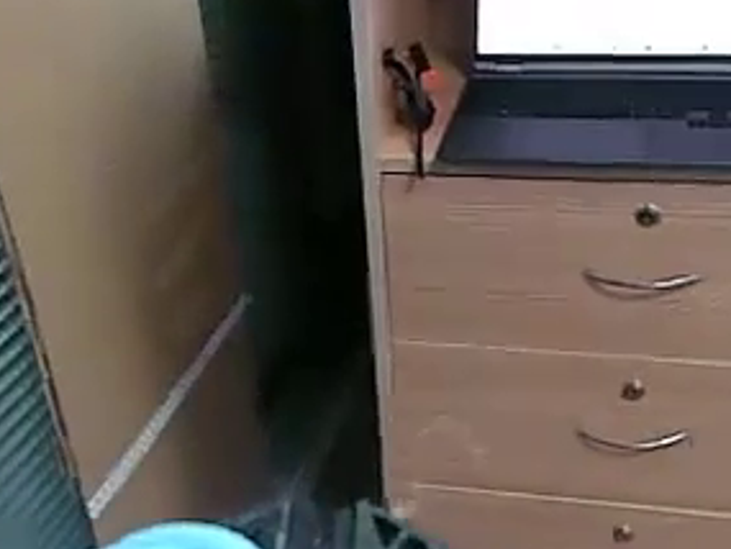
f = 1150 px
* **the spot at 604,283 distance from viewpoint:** 1.20 meters.
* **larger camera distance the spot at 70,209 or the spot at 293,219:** The spot at 293,219.
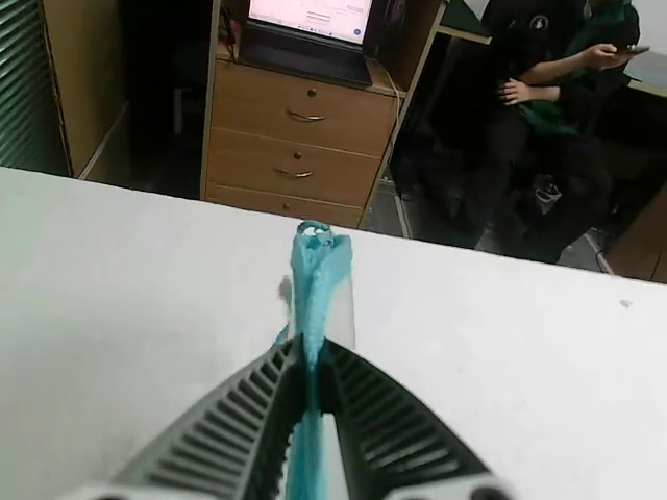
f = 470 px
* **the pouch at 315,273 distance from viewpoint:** 0.14 meters.
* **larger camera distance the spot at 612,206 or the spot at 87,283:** The spot at 612,206.
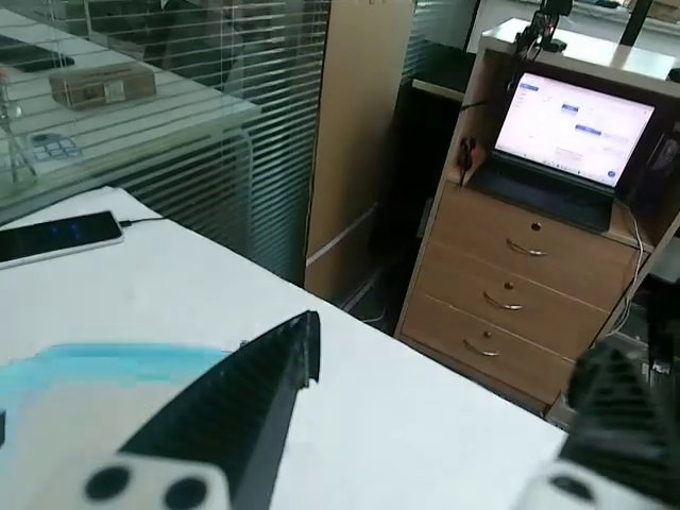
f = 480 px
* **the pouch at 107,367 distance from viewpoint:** 0.50 meters.
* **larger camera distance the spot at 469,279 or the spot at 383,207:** The spot at 383,207.
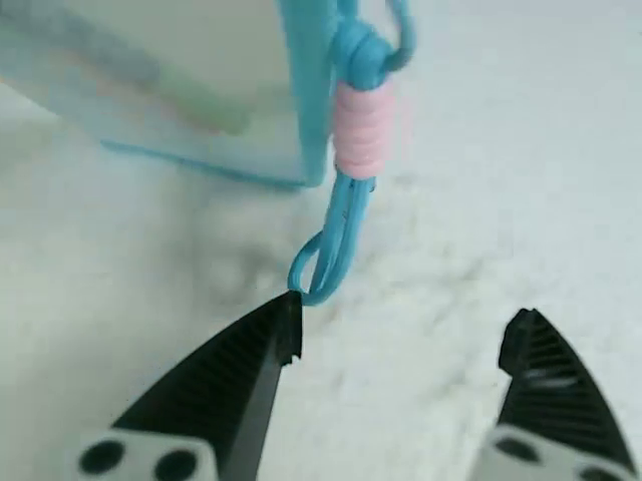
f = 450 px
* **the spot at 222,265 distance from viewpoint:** 0.23 meters.
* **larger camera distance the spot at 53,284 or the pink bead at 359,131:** The spot at 53,284.
